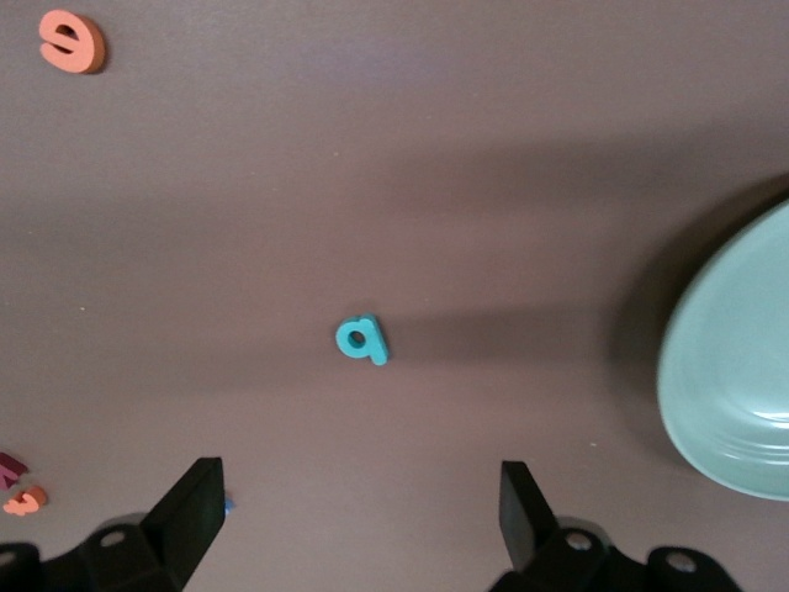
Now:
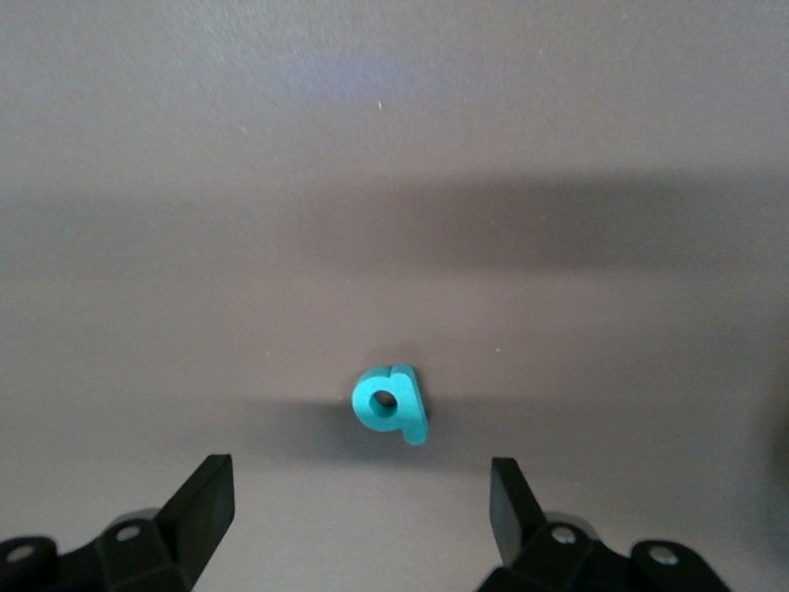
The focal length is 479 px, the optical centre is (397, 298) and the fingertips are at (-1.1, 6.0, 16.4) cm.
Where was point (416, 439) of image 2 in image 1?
[380, 361]
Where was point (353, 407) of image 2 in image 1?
[336, 342]
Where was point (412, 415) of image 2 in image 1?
[375, 344]
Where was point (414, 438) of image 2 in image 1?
[379, 361]
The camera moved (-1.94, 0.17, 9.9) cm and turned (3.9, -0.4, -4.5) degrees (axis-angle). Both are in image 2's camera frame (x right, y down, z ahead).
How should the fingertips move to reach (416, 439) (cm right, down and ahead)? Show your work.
Match in image 1: (380, 361)
Lens distortion: small
Without the rotation = (380, 361) rotated by (-3.9, 0.4, 4.5) degrees = (377, 393)
Parallax in y = 393 - 439 = -46 px
Pixels from centre = 393 - 298 = 95 px
Depth = (focal length · move down - pixels from centre · move ahead) / parallax = (479 · 0.17 - 95 · 9.9) / (-46) = (81.43 - 940.5) / (-46) = -859.07 / (-46) = 18.7 cm
Right of the camera = (x - centre x) · depth / focal length = (416 - 397) · 18.7 / 479 = 0.7 cm
Down from the camera = (y - centre y) · depth / focal length = (439 - 298) · 18.7 / 479 = 5.5 cm
Offset = (right, down, depth) - fingertips = (0.7, 5.5, 18.7) - (-1.1, 6.0, 16.4) = (1.8, -0.5, 2.3) cm
Is that point where the fingertips would close? no
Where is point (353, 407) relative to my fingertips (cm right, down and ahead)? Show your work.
Match in image 1: (336, 342)
Lens distortion: small
Without the rotation = (336, 342) rotated by (-3.9, 0.4, 4.5) degrees = (334, 370)
Parallax in y = 370 - 407 = -37 px
Pixels from centre = 370 - 298 = 72 px
Depth = (focal length · move down - pixels from centre · move ahead) / parallax = (479 · 0.17 - 72 · 9.9) / (-37) = (81.43 - 712.8) / (-37) = -631.37 / (-37) = 17.1 cm
Right of the camera = (x - centre x) · depth / focal length = (353 - 397) · 17.1 / 479 = -1.6 cm
Down from the camera = (y - centre y) · depth / focal length = (407 - 298) · 17.1 / 479 = 3.9 cm
Offset = (right, down, depth) - fingertips = (-1.6, 3.9, 17.1) - (-1.1, 6.0, 16.4) = (-0.5, -2.1, 0.7) cm
Is that point where the fingertips would close? no
